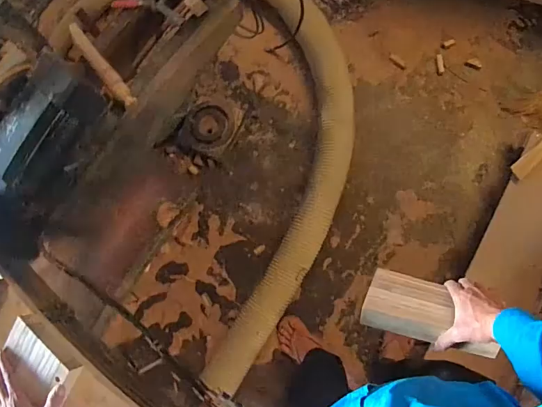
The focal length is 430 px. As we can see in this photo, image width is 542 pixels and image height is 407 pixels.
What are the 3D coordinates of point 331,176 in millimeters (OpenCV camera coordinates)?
(212, -96, 1501)

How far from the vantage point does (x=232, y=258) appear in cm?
153.7

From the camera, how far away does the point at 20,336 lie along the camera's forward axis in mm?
572

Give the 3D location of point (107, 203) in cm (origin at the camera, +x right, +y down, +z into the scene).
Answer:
(-48.6, -0.7, 120.8)

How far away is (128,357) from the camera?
0.930 m

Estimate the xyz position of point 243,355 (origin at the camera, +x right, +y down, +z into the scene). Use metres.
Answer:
(-0.103, 0.510, 1.392)

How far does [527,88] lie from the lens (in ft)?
4.955

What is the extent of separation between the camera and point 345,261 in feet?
4.860

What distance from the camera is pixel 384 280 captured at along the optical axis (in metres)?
0.737

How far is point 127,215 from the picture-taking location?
131.4cm

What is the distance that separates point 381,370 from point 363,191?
2.097ft

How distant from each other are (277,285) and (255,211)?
277 millimetres

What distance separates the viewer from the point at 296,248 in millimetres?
1466

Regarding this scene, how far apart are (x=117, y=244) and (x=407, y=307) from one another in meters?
0.978

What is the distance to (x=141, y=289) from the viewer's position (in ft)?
4.973

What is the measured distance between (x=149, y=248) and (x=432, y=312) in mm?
1062
